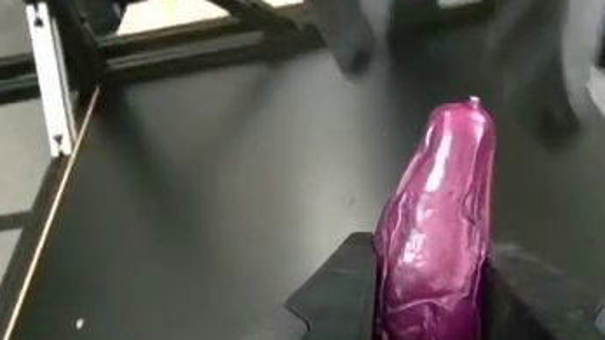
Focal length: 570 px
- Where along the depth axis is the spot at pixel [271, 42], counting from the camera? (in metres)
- 0.645 metres
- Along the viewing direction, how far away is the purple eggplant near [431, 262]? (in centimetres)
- 8.6 centimetres
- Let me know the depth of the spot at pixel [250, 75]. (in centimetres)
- 63.0 centimetres
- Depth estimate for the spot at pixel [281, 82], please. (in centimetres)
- 60.9 centimetres
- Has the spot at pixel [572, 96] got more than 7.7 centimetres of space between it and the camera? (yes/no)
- yes
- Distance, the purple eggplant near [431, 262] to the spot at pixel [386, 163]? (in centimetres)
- 40.6 centimetres
